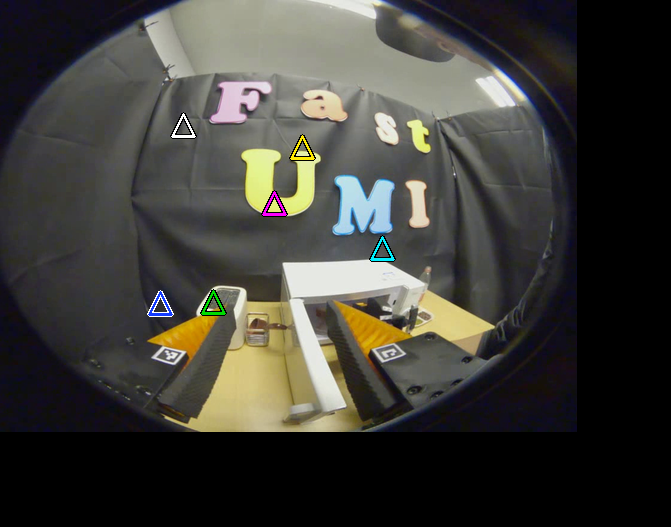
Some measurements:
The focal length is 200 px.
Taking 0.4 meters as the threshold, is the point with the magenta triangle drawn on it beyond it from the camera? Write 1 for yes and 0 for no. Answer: 1
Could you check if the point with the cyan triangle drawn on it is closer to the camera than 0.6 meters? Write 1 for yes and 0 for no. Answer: 0
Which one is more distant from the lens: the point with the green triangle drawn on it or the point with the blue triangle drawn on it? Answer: The point with the blue triangle drawn on it.
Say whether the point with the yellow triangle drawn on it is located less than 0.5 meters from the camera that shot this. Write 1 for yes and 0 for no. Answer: 0
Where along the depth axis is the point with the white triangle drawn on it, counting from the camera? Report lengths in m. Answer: About 0.714 meters.
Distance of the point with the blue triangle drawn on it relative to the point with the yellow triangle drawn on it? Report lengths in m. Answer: About 1.111 meters.
